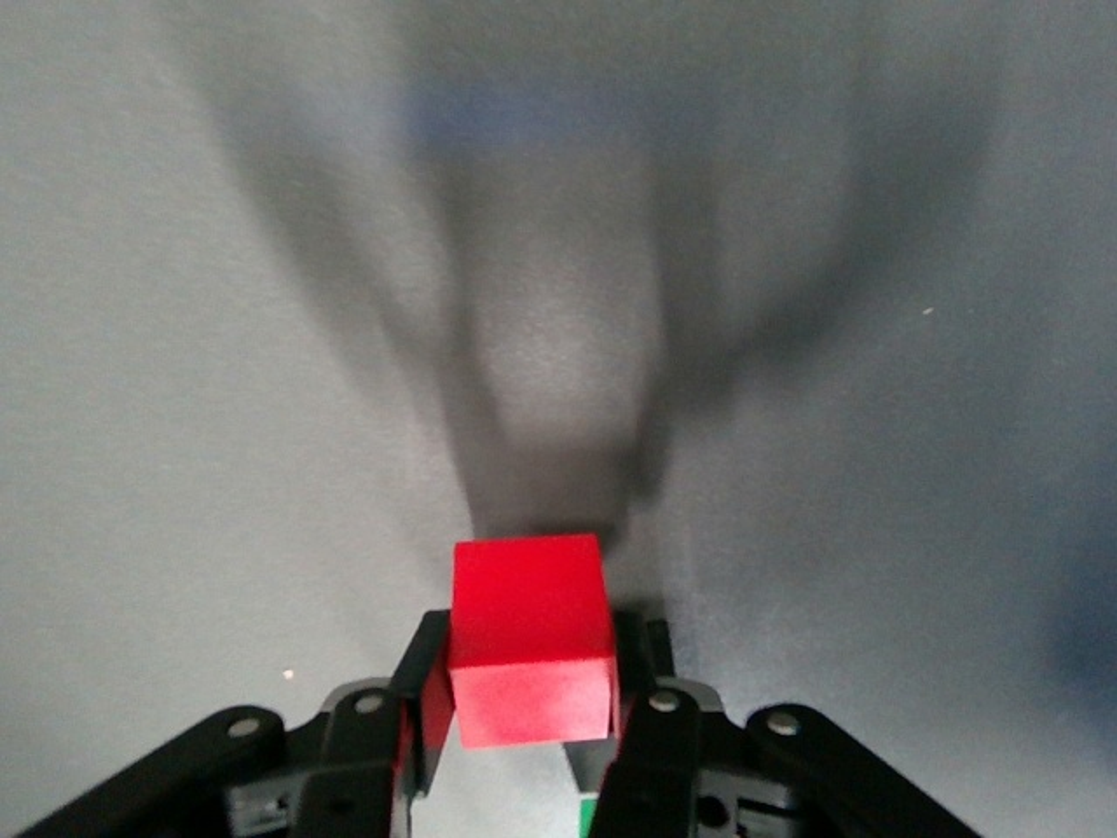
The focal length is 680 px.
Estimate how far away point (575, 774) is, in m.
0.243
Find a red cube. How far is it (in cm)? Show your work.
Pixel: (533, 646)
Edge pixels: (523, 538), (538, 743)
Size in pixels = sqrt((538 - 523)**2 + (743 - 538)**2) = 206 px
Real size ~ 4.6 cm
Depth = focal length * real size / size in pixels = 680 * 4.6 / 206 = 15.2 cm
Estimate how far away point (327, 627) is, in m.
0.207
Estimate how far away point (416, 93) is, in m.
0.121
